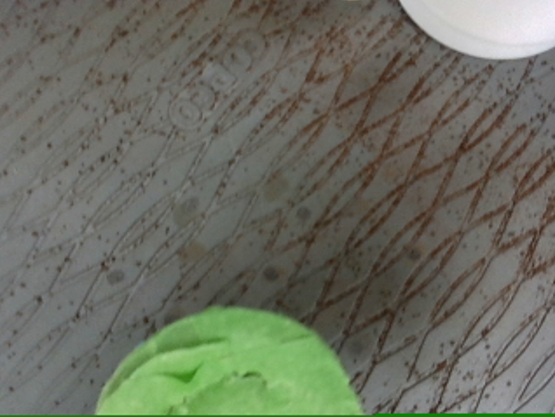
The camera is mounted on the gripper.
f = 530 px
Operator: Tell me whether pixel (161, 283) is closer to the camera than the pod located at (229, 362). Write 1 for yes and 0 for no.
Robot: 0
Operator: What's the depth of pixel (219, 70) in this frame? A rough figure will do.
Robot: 15 cm
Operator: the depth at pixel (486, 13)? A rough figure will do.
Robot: 13 cm
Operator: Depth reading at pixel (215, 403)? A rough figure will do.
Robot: 10 cm
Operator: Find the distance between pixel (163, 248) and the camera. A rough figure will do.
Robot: 14 cm
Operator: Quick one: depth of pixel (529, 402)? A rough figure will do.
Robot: 14 cm
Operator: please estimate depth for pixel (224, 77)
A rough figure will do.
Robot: 15 cm
